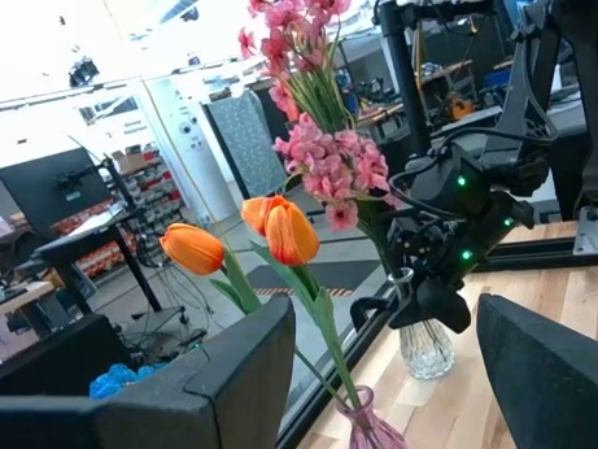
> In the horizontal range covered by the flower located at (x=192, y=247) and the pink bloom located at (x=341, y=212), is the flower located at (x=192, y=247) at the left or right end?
left
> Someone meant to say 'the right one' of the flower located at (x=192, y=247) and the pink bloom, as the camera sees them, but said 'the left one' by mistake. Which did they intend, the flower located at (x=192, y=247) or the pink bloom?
the pink bloom
